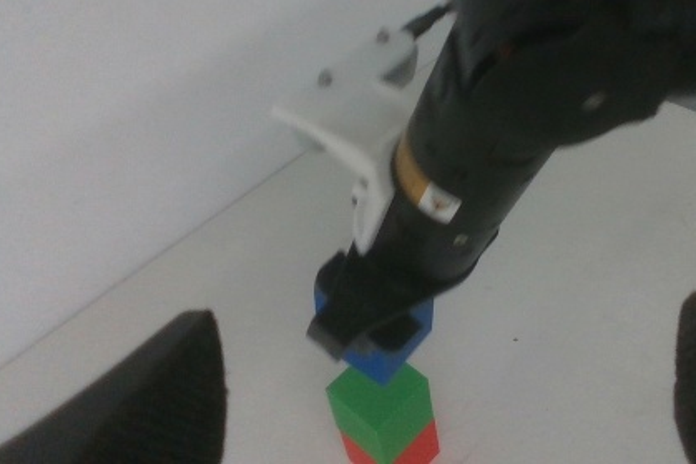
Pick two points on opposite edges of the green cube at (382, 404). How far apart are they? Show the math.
Actual size ≈ 6.5 cm
Opposite edges: (347, 371), (416, 435)
Size in pixels = √((416 - 347)² + (435 - 371)²) = 94 px
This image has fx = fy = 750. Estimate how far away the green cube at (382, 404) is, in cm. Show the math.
Depth = focal length × actual size / size in pixels = 750 × 6.5 / 94 = 51.9 cm
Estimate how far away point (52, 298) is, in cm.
69.3
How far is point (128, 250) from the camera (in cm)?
73.6
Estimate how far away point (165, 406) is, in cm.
9.5
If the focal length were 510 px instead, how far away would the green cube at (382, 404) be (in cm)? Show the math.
Depth = focal length × actual size / size in pixels = 510 × 6.5 / 94 = 35.3 cm
